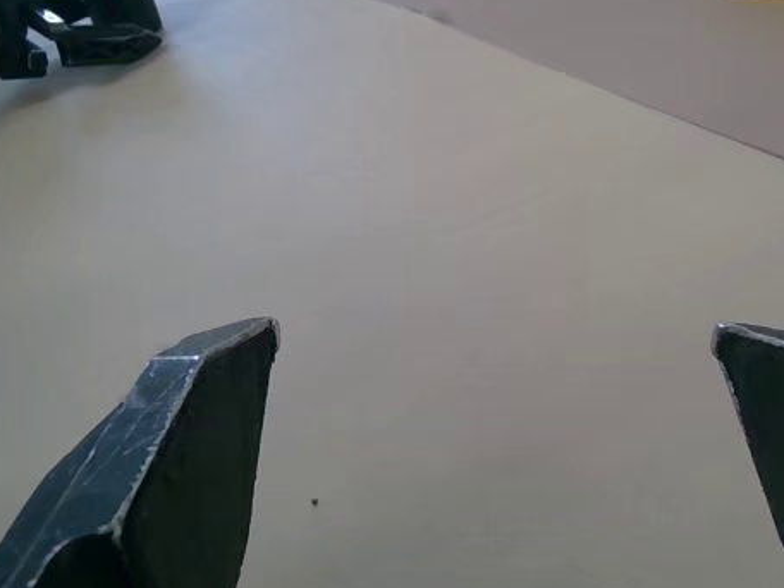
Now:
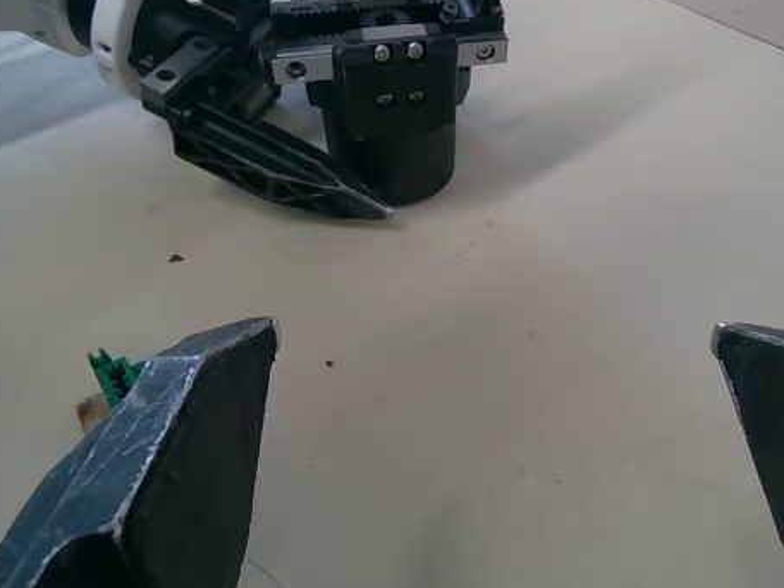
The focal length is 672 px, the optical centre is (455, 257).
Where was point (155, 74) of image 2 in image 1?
moved
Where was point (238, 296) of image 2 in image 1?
hidden
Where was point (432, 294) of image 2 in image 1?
[422, 431]
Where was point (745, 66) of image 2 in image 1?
[739, 177]
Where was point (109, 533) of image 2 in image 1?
on the gripper
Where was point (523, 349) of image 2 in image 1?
[506, 488]
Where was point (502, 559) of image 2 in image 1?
out of view
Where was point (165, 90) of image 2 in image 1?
moved
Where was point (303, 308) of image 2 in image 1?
[301, 448]
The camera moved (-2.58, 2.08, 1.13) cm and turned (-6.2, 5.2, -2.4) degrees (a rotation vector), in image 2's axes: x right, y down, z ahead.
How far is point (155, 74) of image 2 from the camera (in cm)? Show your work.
Match in image 1: it moved, so can't triangulate
Estimated depth ≈ 22.5 cm
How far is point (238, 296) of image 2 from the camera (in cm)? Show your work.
Match in image 1: hidden, so can't triangulate
Estimated depth ≈ 21.2 cm
